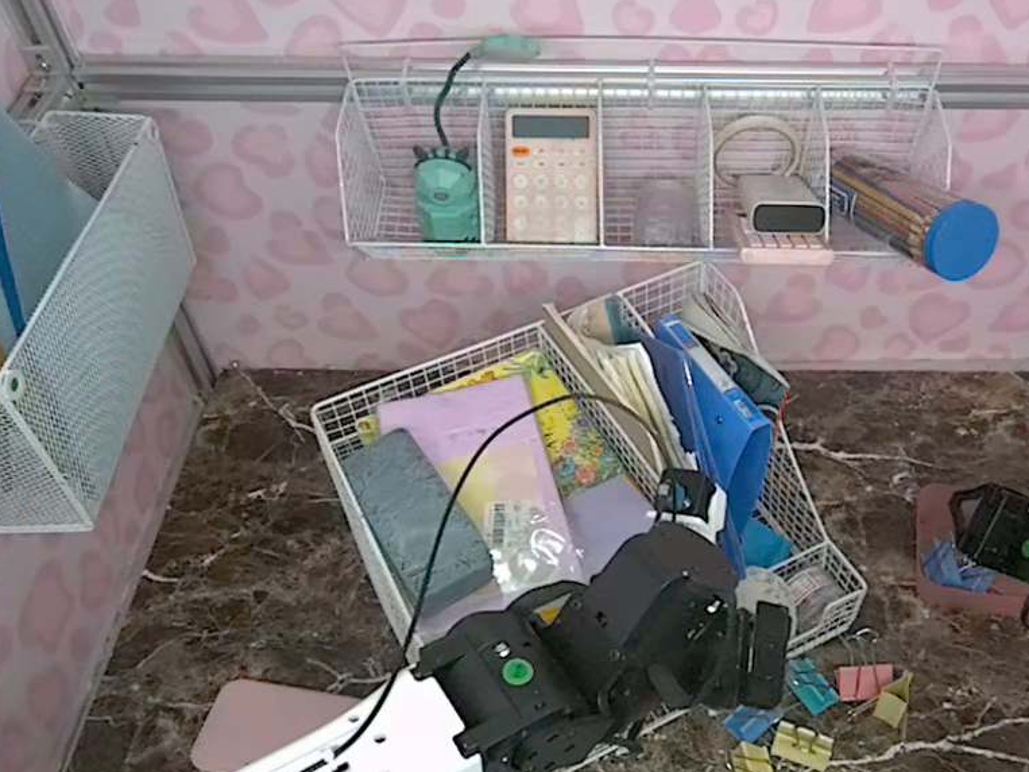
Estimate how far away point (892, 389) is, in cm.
122.0
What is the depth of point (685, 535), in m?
0.566
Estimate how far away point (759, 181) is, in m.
1.022
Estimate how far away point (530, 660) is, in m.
0.513
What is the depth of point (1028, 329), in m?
1.229
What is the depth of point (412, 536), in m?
0.774
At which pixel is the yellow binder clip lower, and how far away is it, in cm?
(757, 760), 90.7 cm
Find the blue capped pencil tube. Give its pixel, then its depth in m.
(959, 240), 0.850 m
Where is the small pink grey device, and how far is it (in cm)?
(788, 230), 90.9 cm
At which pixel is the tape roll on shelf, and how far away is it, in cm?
(745, 122), 97.1 cm
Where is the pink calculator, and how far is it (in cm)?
(552, 185), 96.6 cm
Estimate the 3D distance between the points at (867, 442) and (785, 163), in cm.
33.3
